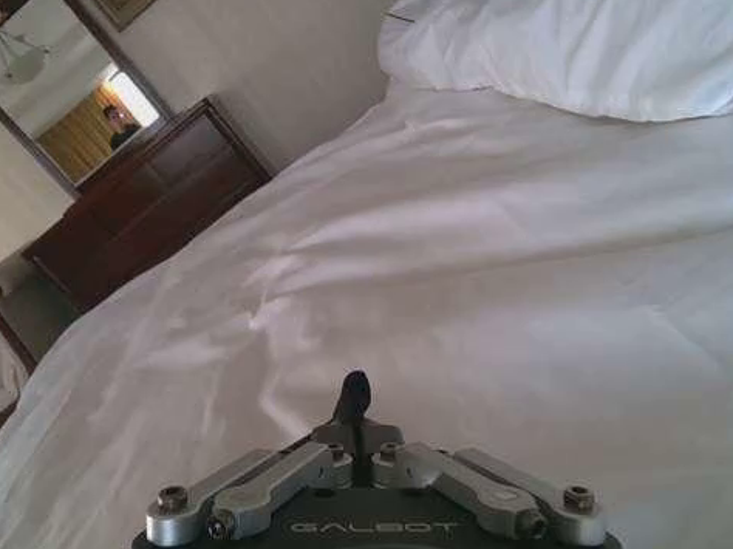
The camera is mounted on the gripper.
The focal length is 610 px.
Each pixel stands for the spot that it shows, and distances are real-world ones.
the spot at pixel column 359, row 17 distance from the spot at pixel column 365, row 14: 0.03 metres
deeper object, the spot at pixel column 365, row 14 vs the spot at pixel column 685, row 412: the spot at pixel column 365, row 14
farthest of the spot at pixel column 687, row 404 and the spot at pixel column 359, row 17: the spot at pixel column 359, row 17
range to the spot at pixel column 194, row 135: 2.74 metres
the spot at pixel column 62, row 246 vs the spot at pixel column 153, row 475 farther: the spot at pixel column 62, row 246
